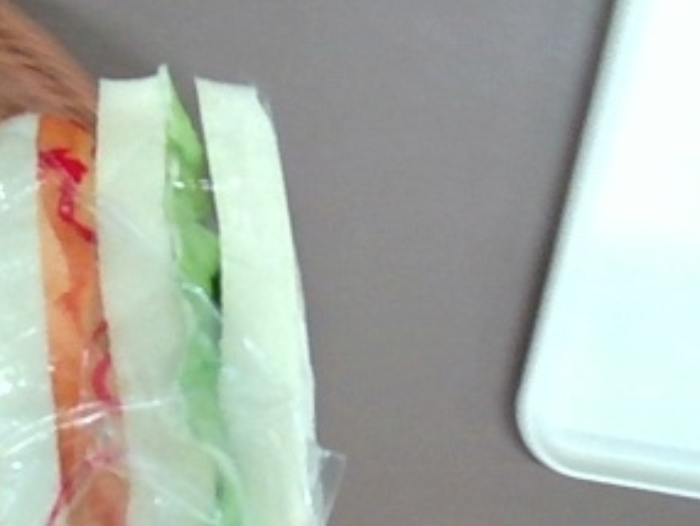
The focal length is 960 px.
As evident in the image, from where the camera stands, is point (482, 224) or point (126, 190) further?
point (482, 224)

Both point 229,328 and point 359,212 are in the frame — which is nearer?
point 229,328

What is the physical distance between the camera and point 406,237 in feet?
1.364

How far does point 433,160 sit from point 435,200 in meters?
0.017

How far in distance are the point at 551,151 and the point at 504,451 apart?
0.136 meters

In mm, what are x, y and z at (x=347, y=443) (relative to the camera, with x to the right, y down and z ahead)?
(-1, 83, 433)

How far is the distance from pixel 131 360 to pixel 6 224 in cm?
2.7

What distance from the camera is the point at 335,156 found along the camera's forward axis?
40.9cm

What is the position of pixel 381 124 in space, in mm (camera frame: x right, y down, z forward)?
(13, -57, 407)

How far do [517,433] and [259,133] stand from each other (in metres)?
0.316

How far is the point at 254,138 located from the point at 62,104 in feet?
0.716

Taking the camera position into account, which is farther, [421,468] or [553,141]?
[421,468]

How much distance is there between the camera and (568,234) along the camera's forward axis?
0.414m

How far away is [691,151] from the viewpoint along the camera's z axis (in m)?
0.409

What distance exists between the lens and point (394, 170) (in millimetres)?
410

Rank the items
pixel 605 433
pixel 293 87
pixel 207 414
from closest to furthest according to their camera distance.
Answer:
1. pixel 207 414
2. pixel 293 87
3. pixel 605 433

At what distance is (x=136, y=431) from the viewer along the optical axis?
0.118 m

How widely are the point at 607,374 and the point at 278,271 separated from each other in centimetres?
32.1

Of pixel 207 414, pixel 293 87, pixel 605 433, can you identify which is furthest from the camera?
pixel 605 433

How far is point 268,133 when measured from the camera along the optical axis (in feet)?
0.485

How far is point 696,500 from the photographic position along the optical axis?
44.2cm

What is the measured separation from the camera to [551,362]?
42.5 centimetres

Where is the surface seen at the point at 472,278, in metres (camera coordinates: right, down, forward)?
(0.053, 0.008, 0.420)
